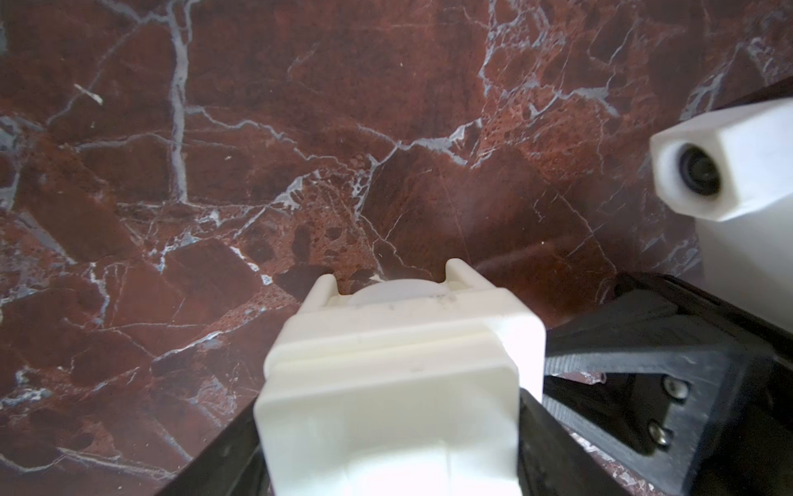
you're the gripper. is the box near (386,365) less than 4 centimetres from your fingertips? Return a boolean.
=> true
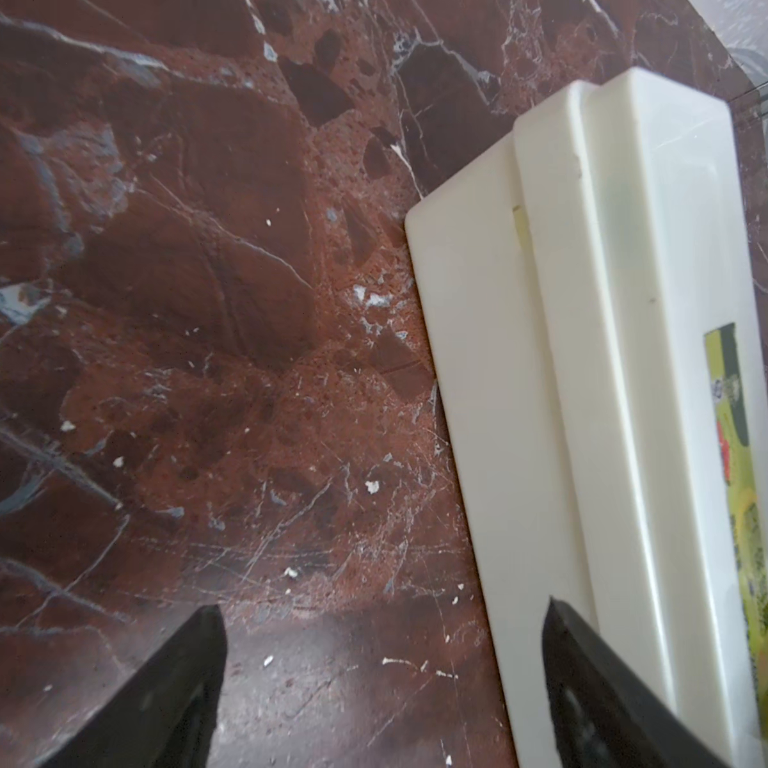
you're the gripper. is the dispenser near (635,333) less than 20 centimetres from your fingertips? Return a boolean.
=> true
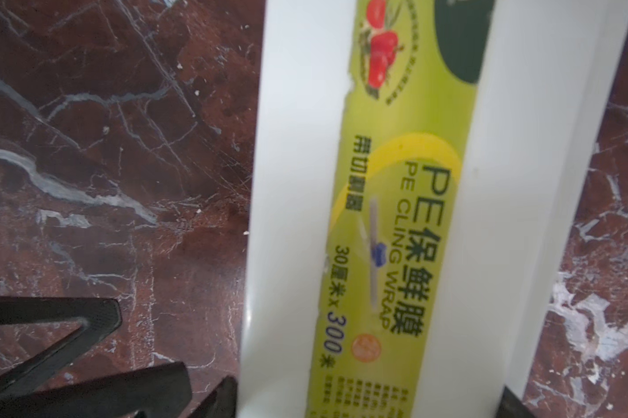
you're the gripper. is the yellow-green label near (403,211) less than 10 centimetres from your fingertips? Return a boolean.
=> true
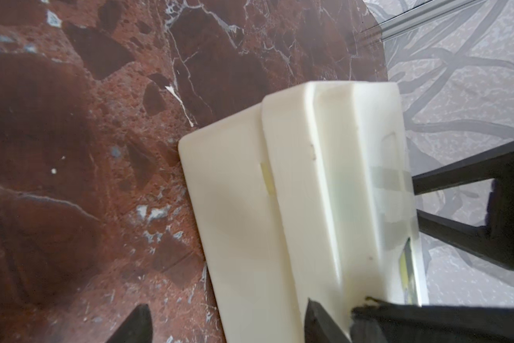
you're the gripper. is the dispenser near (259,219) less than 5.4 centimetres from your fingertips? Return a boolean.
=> true
